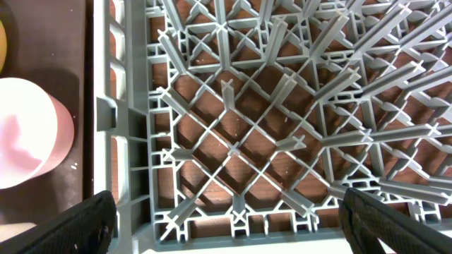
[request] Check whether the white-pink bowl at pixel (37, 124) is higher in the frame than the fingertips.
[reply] Yes
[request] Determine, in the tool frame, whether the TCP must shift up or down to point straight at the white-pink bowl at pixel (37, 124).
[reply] Down
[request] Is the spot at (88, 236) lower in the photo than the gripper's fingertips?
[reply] Yes
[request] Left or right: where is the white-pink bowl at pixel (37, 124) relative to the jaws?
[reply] Left
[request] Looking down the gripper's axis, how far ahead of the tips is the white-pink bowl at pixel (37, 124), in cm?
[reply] ~18.7 cm
